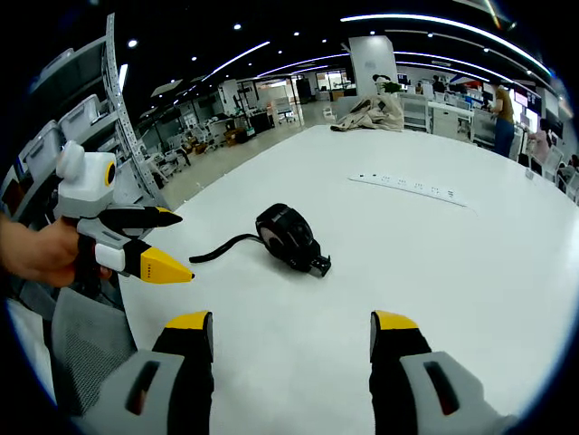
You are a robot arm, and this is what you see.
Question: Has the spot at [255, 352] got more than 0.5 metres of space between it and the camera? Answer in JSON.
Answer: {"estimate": false}

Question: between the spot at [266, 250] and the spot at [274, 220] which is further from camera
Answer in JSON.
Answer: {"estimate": "spot at [266, 250]"}

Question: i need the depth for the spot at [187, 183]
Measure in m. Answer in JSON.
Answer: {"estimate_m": 3.018}

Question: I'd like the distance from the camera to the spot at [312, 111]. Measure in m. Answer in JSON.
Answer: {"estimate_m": 4.995}

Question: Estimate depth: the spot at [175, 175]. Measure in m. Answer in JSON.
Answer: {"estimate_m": 3.837}

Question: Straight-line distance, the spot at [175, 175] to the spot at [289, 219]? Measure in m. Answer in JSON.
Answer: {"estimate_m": 4.703}

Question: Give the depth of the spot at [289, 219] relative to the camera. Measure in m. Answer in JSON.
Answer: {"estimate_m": 0.244}

